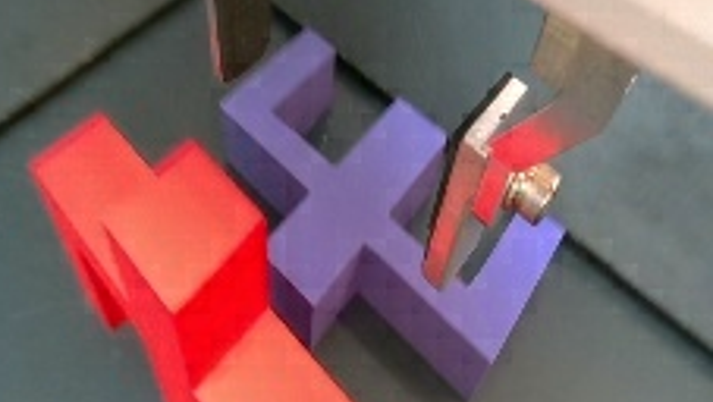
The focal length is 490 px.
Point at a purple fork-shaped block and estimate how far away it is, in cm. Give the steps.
Pixel: (343, 233)
Edges: (224, 117), (503, 341)
Apparent span = √((503 − 224)² + (341 − 117)²) = 358 px
True span ≈ 15.1 cm
Distance from the camera = focal length × true span ÷ apparent span = 490 × 15.1 ÷ 358 = 20.7 cm
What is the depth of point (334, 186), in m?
0.226
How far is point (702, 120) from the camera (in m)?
0.222
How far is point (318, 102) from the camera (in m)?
0.282
